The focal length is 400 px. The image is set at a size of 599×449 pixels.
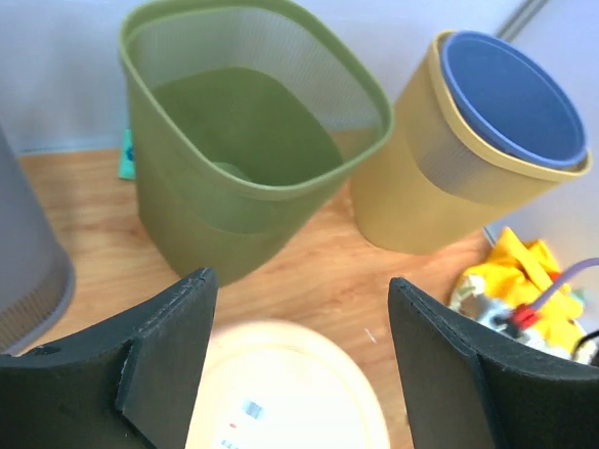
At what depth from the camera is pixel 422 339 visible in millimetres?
104

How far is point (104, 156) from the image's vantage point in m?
0.63

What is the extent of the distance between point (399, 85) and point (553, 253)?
47.8 cm

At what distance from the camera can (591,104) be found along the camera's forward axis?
720 millimetres

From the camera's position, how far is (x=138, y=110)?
0.37m

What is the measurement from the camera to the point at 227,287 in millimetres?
593

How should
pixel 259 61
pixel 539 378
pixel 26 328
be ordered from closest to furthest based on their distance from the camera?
pixel 539 378 → pixel 26 328 → pixel 259 61

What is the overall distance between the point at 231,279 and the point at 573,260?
0.69 meters

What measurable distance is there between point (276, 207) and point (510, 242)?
594 millimetres

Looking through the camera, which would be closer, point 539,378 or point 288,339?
point 539,378

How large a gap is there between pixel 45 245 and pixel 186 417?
353 millimetres

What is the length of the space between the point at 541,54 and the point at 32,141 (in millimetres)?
911

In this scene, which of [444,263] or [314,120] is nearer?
[314,120]

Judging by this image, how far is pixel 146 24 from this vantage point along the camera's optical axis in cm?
39.2

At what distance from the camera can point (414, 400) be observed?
0.11 metres

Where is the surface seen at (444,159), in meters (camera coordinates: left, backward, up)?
(-0.194, -0.531, 0.087)

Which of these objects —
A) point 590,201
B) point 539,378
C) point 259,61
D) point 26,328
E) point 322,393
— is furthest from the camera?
point 590,201

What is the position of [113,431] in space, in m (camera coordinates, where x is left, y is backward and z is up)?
(0.033, -0.071, -0.037)

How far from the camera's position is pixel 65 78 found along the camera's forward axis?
0.52 meters

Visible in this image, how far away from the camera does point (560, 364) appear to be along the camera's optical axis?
69mm

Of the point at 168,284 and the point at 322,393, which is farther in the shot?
the point at 168,284

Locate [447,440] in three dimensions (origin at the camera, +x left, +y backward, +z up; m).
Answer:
(-0.032, -0.085, -0.047)

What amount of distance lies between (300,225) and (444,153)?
221 millimetres
